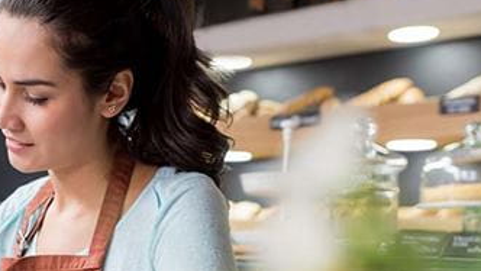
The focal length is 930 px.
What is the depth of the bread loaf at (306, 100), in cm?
379.5
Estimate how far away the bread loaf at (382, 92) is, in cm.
357.2
